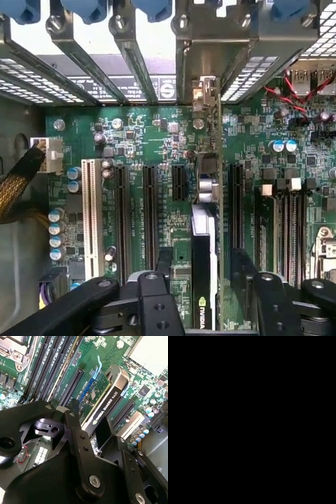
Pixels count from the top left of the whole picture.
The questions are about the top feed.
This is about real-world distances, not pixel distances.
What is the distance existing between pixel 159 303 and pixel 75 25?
0.093 metres

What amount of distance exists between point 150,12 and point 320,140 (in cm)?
16.1

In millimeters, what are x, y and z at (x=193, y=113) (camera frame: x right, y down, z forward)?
(18, -38, 192)

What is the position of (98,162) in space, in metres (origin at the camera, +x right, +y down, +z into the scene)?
(-0.047, -0.004, 0.194)

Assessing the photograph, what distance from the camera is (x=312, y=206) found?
0.648 ft

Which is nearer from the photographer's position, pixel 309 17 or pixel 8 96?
pixel 309 17

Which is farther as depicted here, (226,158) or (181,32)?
(226,158)

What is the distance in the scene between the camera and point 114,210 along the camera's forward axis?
20.0cm

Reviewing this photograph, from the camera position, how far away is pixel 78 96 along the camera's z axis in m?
0.174

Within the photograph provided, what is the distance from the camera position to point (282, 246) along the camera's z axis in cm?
19.7

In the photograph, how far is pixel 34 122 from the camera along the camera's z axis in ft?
0.652

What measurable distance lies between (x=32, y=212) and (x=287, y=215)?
0.175 meters

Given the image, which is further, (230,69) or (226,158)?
(226,158)

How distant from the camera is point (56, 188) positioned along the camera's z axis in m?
0.201

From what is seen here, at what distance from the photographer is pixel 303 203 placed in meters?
0.192

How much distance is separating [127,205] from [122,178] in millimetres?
20

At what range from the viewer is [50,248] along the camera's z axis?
20.0cm
